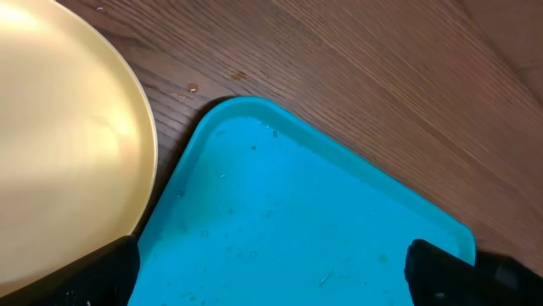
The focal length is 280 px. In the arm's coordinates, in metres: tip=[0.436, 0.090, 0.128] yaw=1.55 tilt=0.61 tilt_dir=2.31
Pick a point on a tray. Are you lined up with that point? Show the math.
Tray: pixel (283, 226)
Spot straight below the gripper: (195, 188)
Error right in the picture ≈ 0.079 m
Error up in the picture ≈ -0.041 m
Picture right, in the arm's axes = (cos(yaw), sin(yaw)) = (cos(1.55), sin(1.55)) = (0.021, 1.000)
Picture up, in the arm's axes = (-sin(yaw), cos(yaw)) = (-1.000, 0.021)
Move = error right · picture right + error up · picture up = 0.079 · (0.021, 1.000) + (-0.041) · (-1.000, 0.021) = (0.043, 0.078) m
New position = tip + move = (0.436, 0.090) + (0.043, 0.078) = (0.479, 0.168) m
Distance to move = √(0.043² + 0.078²) = 0.089 m
Lined up (within 0.02 m)? 0.089 ≥ 0.02, so no
